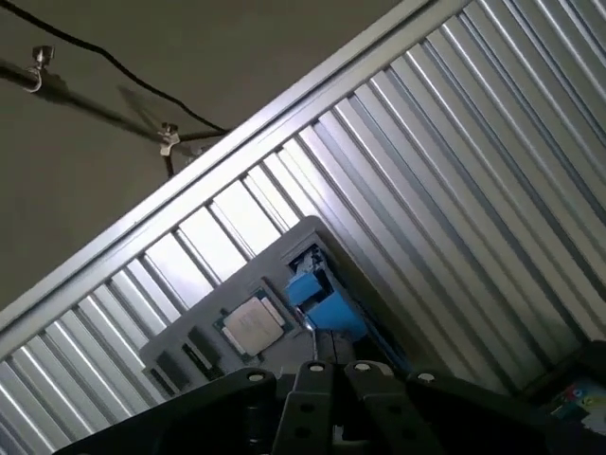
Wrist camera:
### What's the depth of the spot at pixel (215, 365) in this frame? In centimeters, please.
32.7cm

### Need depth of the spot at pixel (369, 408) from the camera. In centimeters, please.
9.0cm

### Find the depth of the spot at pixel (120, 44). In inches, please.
42.1in

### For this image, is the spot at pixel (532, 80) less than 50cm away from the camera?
yes

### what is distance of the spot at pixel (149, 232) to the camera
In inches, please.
13.1in

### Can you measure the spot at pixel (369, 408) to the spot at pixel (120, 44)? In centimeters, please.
126.4cm

